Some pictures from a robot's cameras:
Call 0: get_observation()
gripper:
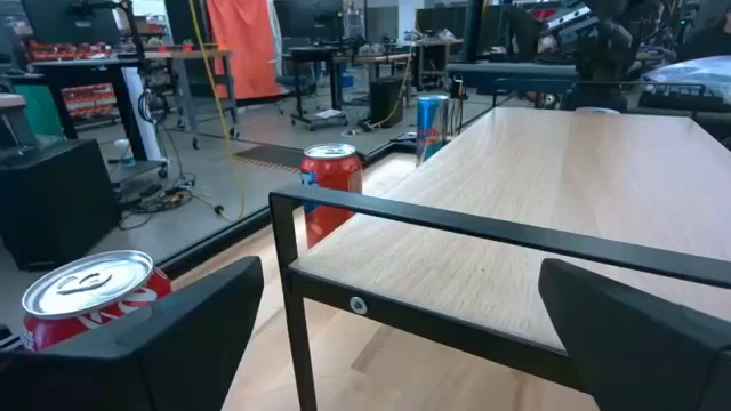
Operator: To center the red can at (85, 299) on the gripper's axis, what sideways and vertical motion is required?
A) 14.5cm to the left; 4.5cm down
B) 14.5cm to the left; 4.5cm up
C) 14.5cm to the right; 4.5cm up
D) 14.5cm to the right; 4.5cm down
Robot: A
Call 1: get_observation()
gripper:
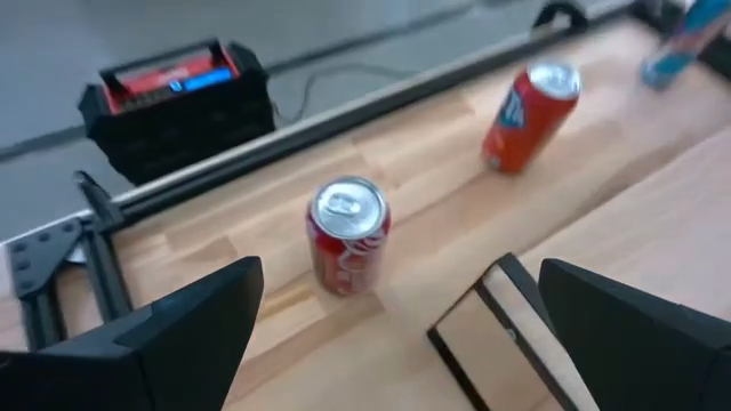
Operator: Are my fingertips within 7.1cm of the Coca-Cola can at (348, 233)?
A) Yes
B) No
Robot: B
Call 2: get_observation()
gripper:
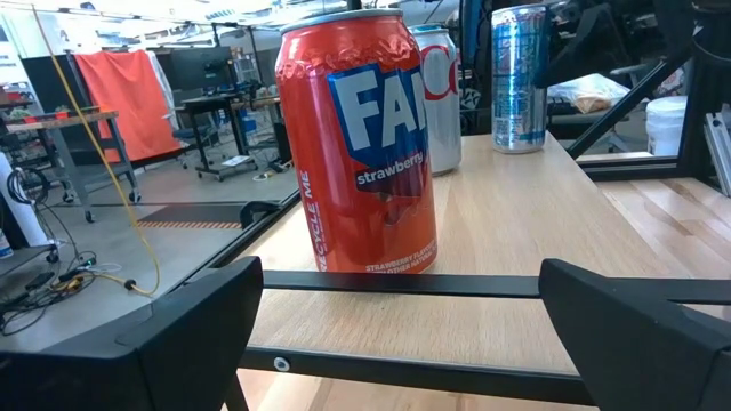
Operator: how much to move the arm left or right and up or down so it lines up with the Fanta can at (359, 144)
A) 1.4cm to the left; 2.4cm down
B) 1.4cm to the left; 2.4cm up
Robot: B
